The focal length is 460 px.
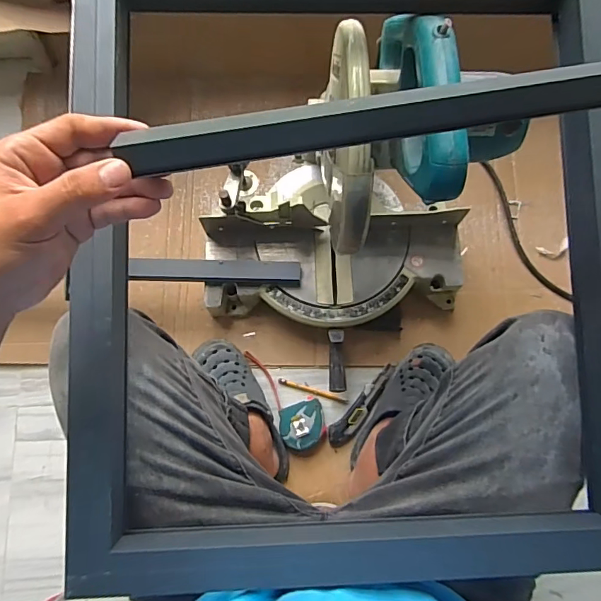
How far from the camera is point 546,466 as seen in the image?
1.397 feet

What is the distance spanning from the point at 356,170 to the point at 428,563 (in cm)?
39.7

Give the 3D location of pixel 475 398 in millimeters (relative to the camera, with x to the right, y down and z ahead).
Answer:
(179, 100, 476)

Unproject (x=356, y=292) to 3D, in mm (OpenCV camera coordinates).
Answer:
(99, -14, 820)

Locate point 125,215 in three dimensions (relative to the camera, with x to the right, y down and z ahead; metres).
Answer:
(-0.114, -0.056, 0.303)

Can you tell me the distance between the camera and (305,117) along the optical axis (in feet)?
0.92

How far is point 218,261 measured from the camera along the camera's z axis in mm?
809

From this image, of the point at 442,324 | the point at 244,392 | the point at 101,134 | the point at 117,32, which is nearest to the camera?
the point at 101,134

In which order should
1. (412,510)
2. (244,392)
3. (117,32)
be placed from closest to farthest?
1. (117,32)
2. (412,510)
3. (244,392)

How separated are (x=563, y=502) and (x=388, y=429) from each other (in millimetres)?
295

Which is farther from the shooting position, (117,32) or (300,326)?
(300,326)

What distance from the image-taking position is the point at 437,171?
404 mm

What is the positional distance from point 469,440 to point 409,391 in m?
0.32

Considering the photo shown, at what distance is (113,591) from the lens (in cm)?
36.9

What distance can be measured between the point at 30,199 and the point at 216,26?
837 mm

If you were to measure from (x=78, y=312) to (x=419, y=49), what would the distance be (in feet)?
1.26

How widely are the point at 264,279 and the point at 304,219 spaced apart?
12.6 centimetres

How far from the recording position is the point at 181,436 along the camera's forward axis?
44.9 cm

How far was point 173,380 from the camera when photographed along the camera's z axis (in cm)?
46.2

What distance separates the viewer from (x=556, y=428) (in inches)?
16.95

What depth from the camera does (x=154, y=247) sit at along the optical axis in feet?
2.99

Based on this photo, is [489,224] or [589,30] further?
[489,224]
